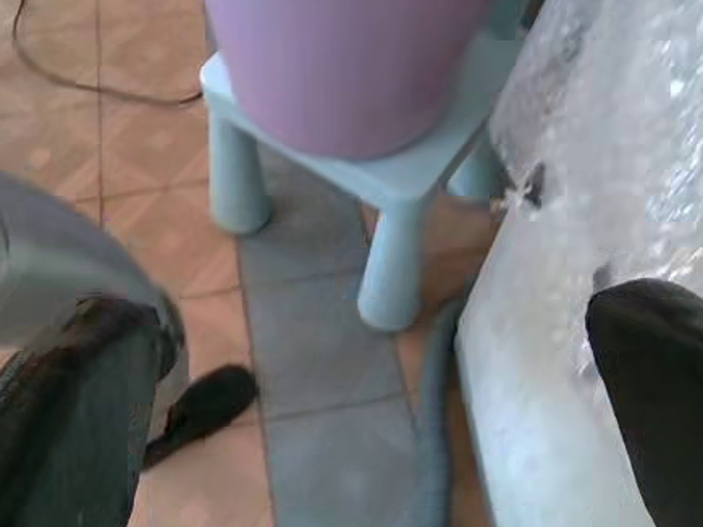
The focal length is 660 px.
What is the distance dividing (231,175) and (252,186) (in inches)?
1.40

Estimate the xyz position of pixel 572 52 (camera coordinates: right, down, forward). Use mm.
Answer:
(125, -120, 375)

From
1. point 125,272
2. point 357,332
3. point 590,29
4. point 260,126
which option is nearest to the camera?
point 590,29

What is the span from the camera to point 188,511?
775 millimetres

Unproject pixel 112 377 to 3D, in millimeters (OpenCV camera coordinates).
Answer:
(-30, 14, 81)

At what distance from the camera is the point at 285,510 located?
0.776 meters

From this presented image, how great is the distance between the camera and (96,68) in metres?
1.065

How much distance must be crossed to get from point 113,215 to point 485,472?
61.5 centimetres

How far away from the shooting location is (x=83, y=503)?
0.234 ft

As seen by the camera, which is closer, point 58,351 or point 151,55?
point 58,351

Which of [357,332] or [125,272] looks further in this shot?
[357,332]

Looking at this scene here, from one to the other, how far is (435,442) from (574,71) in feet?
1.769

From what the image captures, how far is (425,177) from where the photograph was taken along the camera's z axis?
63.2cm

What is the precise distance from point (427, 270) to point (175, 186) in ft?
1.274

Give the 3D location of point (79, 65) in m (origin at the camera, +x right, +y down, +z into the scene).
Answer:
(-0.448, -0.327, 1.069)

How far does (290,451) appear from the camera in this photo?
31.77 inches

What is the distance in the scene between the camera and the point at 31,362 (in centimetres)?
7.3

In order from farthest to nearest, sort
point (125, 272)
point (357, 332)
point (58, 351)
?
1. point (357, 332)
2. point (125, 272)
3. point (58, 351)

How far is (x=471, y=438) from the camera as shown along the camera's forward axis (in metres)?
0.804

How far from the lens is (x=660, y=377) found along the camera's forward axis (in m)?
0.084

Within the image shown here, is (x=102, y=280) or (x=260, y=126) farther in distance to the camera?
(x=260, y=126)

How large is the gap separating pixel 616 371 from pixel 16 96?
114.4 cm

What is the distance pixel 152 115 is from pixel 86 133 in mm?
105
